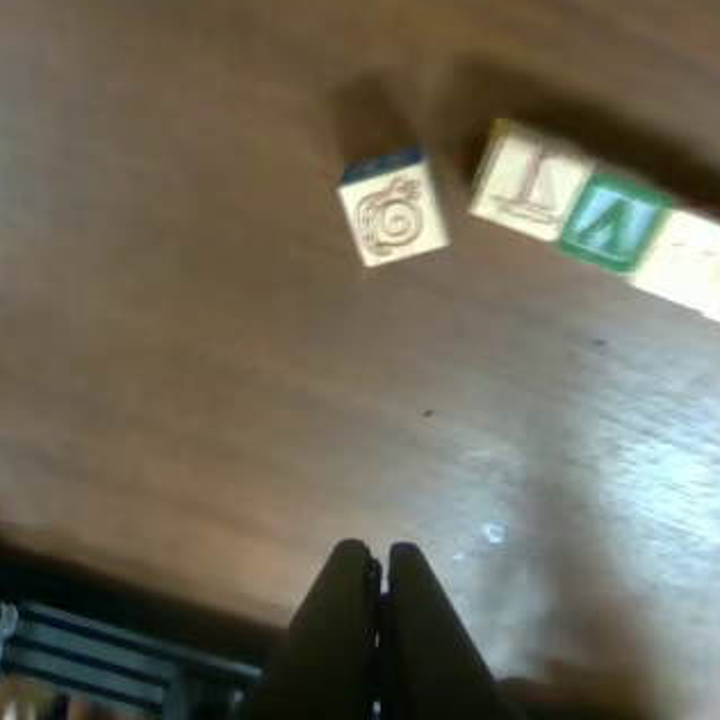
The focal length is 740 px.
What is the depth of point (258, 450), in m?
0.33
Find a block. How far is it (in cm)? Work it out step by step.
Position in the image: (388, 192)
Endpoints: (377, 158), (406, 257)
Size in the image = sqrt((406 - 377)^2 + (257 - 158)^2) = 103 px
Real size ≈ 3.5 cm
Depth = focal length * real size / size in the image = 740 * 3.5 / 103 = 25.1 cm
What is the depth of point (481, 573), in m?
0.36
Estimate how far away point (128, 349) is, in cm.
31.3
